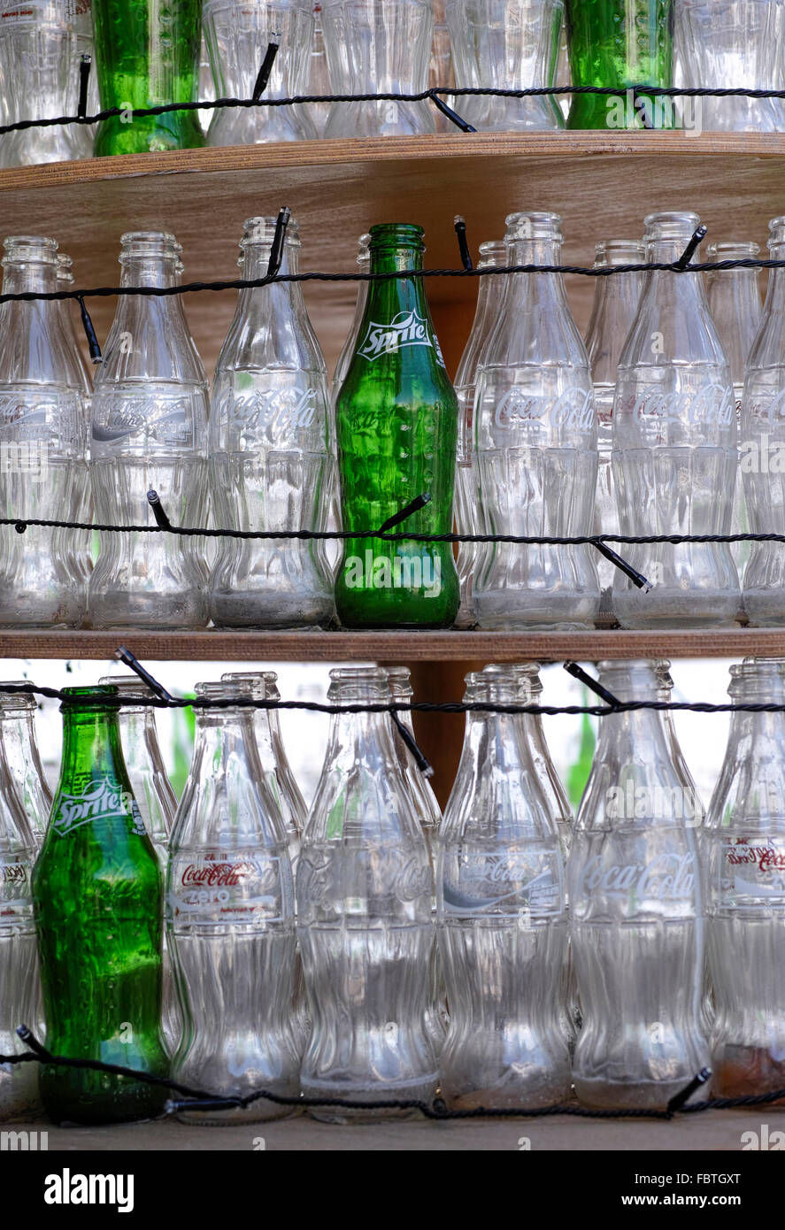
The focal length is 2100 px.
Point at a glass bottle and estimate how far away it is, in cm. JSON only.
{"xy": [635, 911], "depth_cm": 89.2}
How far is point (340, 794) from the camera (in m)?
0.916
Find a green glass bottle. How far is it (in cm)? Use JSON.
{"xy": [100, 926], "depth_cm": 92.3}
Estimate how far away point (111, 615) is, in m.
0.937
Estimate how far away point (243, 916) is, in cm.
90.1
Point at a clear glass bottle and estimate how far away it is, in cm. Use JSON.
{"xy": [363, 918], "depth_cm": 89.9}
